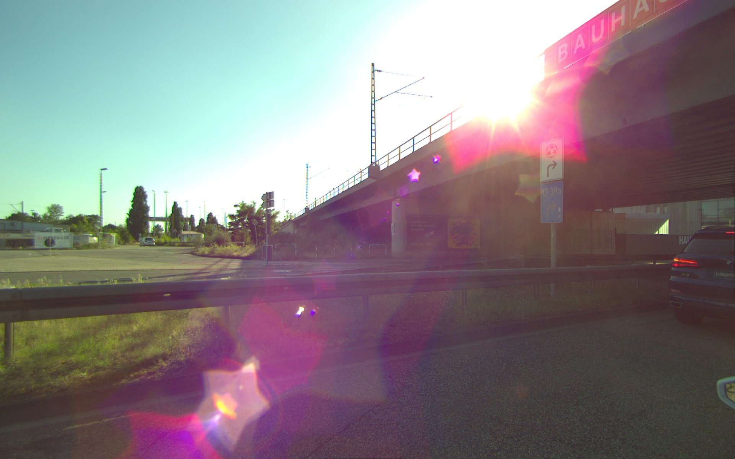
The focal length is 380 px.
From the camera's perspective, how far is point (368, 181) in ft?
109

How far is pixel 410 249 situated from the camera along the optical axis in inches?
1218

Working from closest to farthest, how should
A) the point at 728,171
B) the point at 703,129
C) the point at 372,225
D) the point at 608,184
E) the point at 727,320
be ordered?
the point at 727,320
the point at 703,129
the point at 728,171
the point at 608,184
the point at 372,225

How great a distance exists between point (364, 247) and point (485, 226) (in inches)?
442

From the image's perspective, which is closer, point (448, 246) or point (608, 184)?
point (608, 184)

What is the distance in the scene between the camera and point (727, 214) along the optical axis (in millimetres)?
66472

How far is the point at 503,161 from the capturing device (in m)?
18.2

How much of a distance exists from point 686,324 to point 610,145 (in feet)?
34.3

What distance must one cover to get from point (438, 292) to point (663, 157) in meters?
15.3

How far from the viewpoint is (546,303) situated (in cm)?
706

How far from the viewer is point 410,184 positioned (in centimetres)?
2920

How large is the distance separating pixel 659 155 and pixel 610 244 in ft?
95.2

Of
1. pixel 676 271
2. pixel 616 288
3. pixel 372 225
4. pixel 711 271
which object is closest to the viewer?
pixel 711 271

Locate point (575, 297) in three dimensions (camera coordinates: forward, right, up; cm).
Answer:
(788, 428, -132)

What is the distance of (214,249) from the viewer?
30105 mm

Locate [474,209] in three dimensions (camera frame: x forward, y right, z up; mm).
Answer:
(33750, 9288, 1929)

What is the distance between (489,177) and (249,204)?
39254 mm

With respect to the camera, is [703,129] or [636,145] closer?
[703,129]

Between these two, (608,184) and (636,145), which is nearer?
(636,145)

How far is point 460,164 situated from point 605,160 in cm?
727

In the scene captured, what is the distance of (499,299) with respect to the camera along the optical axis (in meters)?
7.10

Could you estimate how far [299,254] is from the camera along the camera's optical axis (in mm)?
28056

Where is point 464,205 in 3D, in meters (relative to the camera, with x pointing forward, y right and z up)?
(33.30, 8.33, 2.24)
